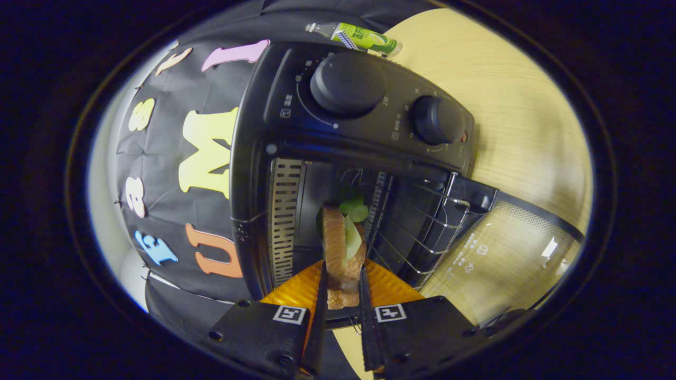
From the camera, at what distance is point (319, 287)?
0.294 ft

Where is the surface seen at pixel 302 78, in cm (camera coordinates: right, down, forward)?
(-2.0, -6.7, 6.6)

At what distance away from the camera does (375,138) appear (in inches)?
3.62

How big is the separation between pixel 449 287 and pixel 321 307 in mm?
149

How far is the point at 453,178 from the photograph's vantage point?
122 mm

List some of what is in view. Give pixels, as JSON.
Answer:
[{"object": "open toaster oven", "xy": [296, 137]}, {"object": "sandwich", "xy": [340, 248]}]

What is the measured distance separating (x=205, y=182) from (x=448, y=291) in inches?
27.86

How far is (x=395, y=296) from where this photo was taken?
0.249 feet

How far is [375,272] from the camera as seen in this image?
0.112 m

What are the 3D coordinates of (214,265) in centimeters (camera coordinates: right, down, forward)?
(-55.0, 35.8, 50.1)

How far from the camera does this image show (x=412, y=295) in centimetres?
7.5

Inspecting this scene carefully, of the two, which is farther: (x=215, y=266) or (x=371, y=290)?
(x=215, y=266)

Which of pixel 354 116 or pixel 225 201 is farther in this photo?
pixel 225 201

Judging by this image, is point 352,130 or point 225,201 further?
point 225,201

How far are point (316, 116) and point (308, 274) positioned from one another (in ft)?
0.387

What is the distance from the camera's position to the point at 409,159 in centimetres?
10.2

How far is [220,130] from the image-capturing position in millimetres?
433
